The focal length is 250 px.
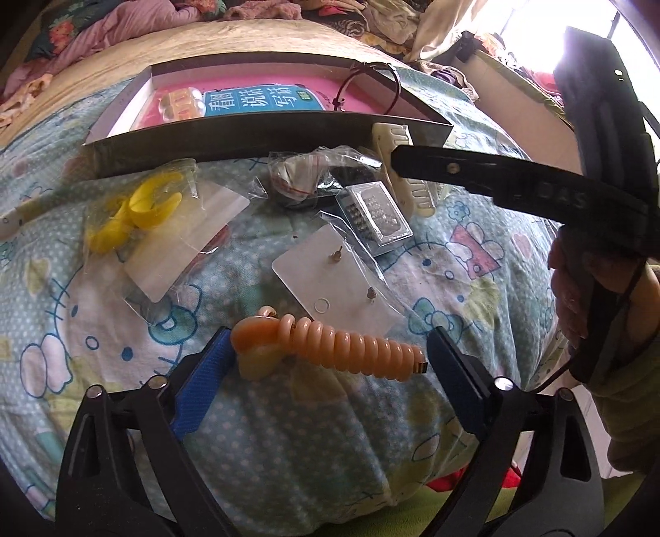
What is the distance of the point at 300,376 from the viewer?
103mm

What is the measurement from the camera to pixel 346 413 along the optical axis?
0.330 feet

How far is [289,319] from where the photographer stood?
98 millimetres

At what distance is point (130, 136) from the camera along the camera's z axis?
101 mm

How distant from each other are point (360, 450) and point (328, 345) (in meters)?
0.058

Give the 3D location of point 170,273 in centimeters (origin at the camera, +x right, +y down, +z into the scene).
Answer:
(-7.1, 0.4, 9.8)

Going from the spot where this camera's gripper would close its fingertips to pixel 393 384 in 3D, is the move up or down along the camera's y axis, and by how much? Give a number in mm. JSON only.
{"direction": "down", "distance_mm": 25}

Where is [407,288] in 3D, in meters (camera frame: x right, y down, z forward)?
(0.046, 0.014, 0.145)

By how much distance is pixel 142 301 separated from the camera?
0.097m

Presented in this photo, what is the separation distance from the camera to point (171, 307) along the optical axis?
10.1 centimetres

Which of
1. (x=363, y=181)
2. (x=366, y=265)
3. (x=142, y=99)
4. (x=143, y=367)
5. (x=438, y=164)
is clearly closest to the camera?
(x=143, y=367)

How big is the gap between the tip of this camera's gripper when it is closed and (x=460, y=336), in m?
0.081

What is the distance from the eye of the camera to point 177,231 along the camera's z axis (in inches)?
4.17

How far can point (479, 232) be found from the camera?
0.623 feet

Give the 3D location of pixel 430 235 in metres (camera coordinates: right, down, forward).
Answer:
(0.074, -0.020, 0.175)

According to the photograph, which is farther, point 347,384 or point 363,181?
point 363,181

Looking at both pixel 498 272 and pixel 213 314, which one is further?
pixel 498 272

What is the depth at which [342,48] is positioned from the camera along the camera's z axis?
0.537 metres

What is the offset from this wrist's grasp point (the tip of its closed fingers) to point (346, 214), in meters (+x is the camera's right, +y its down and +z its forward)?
(0.010, -0.064, 0.017)

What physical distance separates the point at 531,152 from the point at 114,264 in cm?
182.5

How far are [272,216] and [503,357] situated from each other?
18.7 cm

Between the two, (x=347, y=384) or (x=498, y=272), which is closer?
(x=347, y=384)

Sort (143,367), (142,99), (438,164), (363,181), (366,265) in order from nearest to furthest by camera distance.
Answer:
(143,367), (438,164), (366,265), (363,181), (142,99)

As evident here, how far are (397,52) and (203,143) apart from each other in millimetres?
1806

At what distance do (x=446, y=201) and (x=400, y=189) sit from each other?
0.233ft

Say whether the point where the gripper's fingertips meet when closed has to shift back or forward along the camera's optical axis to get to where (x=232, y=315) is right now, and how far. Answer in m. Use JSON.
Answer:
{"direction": "back", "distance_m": 0.022}

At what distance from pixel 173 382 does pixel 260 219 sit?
0.327ft
